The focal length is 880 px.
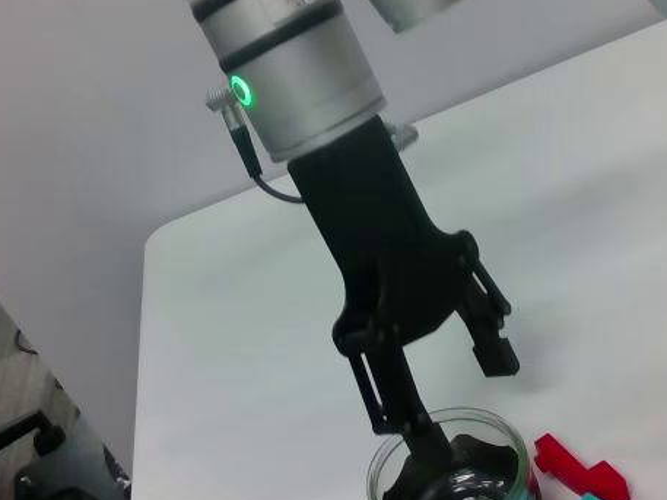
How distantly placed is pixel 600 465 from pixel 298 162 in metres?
0.200

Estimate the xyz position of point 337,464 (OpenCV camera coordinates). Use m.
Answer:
(0.002, 0.119, 0.491)

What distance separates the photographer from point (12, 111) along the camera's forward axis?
74.5 cm

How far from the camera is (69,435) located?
1.777 metres

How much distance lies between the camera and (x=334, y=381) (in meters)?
0.550

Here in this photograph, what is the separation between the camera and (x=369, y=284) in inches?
15.20

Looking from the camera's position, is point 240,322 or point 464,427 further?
point 240,322

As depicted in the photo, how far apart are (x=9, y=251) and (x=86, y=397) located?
0.618ft

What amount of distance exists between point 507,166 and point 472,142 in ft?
0.201

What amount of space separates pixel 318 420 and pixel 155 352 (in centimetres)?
17.7

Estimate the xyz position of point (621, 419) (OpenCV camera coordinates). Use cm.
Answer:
(14.5, 8.5, 44.6)

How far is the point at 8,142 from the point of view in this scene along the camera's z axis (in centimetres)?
75.9

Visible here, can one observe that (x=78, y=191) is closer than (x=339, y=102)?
No

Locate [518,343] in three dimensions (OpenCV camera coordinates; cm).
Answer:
(10.9, 5.5, 51.8)

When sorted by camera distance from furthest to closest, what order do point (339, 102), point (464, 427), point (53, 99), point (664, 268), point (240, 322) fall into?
point (53, 99) > point (240, 322) > point (664, 268) > point (464, 427) > point (339, 102)

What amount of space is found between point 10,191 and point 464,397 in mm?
477

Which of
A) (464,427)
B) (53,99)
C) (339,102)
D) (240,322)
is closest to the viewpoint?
(339,102)

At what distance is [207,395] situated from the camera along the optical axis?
58.4 cm

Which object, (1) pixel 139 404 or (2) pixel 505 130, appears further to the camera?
(2) pixel 505 130

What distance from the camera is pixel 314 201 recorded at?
376 millimetres

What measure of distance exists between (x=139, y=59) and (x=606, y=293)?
1.406ft

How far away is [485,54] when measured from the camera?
0.784m

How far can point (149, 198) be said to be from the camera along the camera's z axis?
2.657 ft
